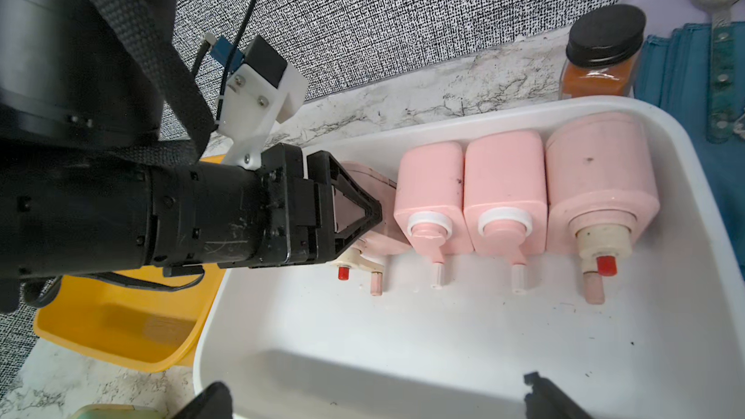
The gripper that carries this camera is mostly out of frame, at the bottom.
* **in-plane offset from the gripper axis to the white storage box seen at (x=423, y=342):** right 3.9 cm; down 11.2 cm
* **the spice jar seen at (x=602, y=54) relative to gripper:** right 14.9 cm; up 9.5 cm; forward 16.9 cm
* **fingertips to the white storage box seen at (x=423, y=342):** 17.9 cm
